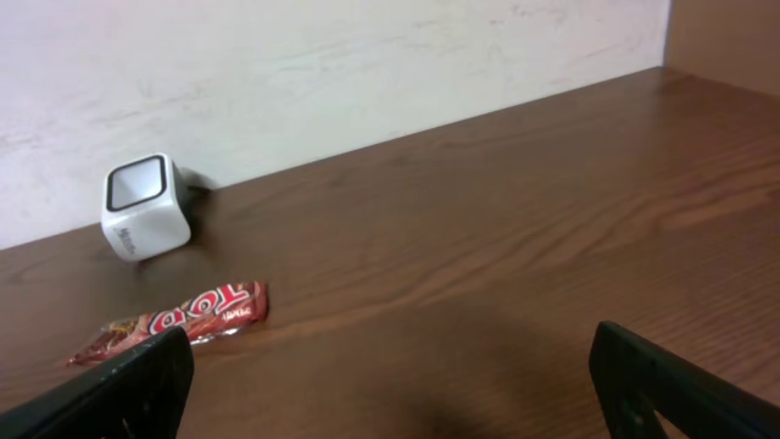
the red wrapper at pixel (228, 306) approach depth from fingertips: 20.4 centimeters.
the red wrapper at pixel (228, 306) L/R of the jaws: Left.
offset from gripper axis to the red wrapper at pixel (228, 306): Left 13.7 centimeters; down 13.9 centimeters.
